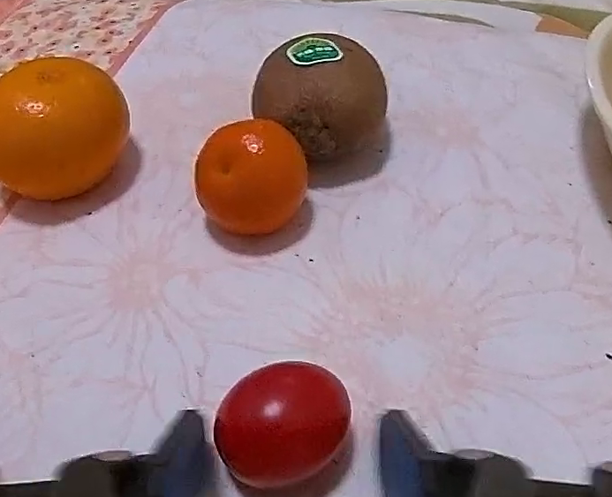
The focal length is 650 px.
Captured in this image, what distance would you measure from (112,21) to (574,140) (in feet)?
0.81

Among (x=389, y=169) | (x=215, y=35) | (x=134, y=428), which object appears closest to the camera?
(x=134, y=428)

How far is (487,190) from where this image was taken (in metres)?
0.23

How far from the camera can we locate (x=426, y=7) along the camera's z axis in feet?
2.16

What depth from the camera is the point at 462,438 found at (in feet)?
0.54

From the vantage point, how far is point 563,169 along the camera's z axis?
234mm

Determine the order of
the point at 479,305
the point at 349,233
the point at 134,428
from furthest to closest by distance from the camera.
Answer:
the point at 349,233 > the point at 479,305 > the point at 134,428

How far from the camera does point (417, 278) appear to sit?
204 mm

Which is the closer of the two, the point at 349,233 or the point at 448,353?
the point at 448,353

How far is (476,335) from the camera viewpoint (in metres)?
0.19

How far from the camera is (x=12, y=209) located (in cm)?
23.8

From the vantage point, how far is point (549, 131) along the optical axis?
9.84 inches

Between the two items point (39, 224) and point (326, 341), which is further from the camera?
point (39, 224)

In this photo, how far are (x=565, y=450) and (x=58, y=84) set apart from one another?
201 millimetres

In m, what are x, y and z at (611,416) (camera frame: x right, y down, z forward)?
(0.085, 0.046, 0.165)

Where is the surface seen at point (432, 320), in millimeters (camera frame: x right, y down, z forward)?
(37, 21, 192)

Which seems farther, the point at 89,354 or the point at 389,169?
the point at 389,169

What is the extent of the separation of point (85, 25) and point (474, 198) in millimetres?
239

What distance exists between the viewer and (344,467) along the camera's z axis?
0.532 feet

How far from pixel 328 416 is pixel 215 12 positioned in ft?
0.83

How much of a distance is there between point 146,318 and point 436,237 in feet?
0.32

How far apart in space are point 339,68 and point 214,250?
7.5cm

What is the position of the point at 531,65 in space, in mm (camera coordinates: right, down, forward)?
(103, -84, 283)
